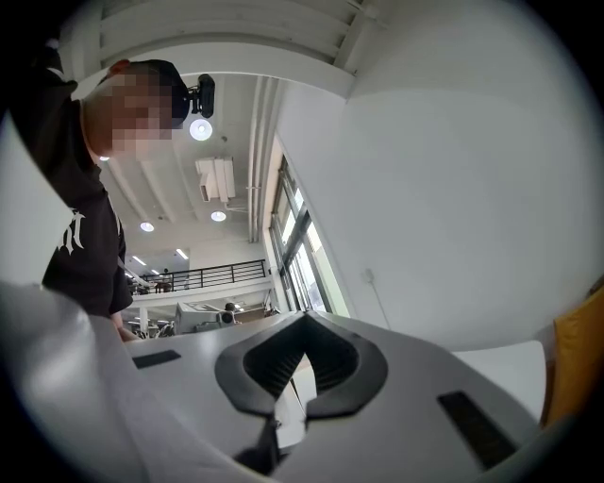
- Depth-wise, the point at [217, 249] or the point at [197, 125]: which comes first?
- the point at [197, 125]
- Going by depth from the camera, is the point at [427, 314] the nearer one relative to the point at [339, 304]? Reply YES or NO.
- YES
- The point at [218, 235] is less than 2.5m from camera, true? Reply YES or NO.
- NO
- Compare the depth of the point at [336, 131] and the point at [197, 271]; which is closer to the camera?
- the point at [336, 131]
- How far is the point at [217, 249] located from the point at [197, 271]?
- 1.18m
